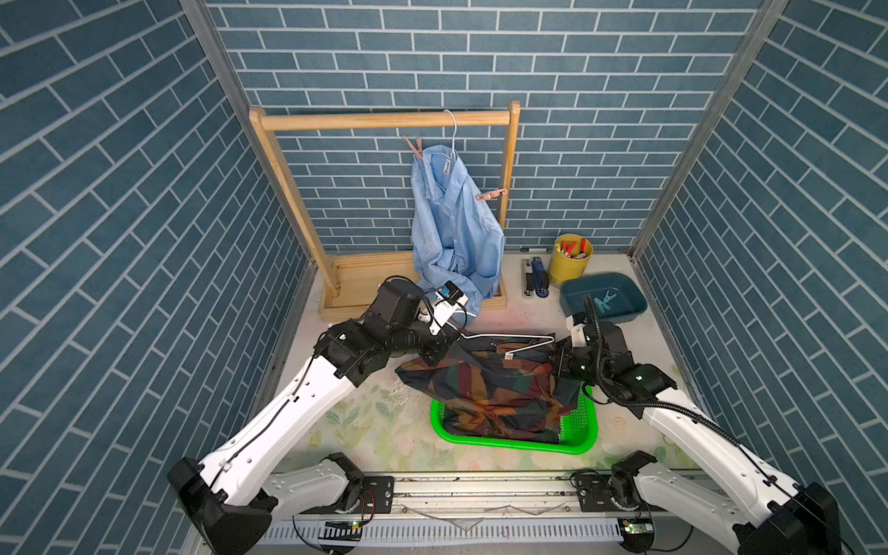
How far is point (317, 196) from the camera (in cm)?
109.4
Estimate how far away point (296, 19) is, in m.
0.738
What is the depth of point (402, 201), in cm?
111.3
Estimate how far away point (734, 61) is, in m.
0.793
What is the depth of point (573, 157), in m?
0.990
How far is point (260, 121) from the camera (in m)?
0.678
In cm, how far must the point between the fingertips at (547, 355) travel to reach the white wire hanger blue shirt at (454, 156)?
51.7
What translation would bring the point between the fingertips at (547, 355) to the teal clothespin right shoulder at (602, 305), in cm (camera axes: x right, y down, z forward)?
24.0, -10.3, 25.8
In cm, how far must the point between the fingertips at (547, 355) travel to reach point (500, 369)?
13.4
